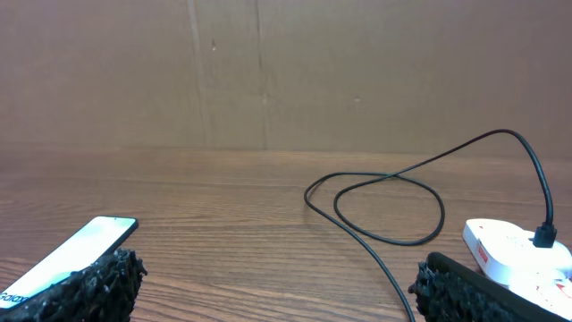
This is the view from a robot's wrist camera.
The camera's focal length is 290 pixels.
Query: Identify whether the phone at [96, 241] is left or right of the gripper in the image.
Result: My answer: left.
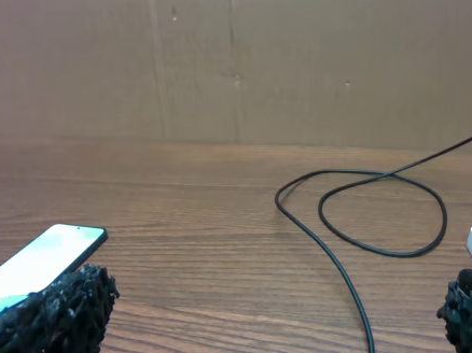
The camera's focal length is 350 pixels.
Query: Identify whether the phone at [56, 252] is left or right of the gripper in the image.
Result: My answer: left.
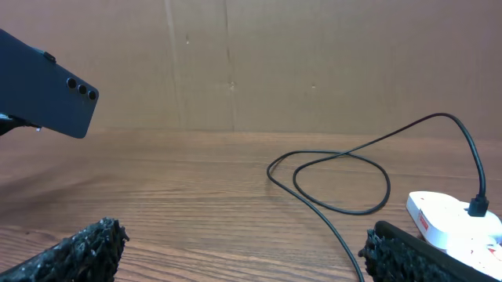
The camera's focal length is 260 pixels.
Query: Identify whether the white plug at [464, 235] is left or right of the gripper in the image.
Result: My answer: right.
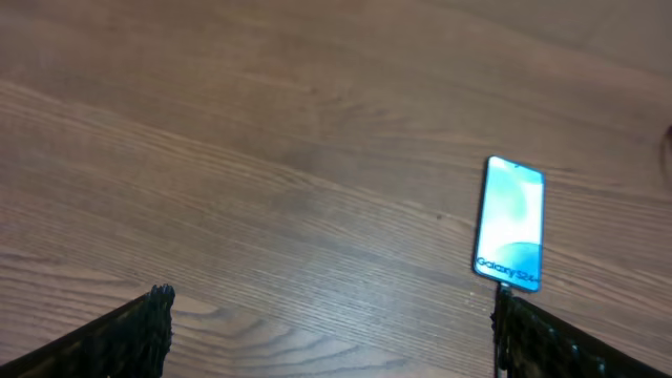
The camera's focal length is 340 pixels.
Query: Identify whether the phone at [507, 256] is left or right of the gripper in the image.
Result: My answer: right.
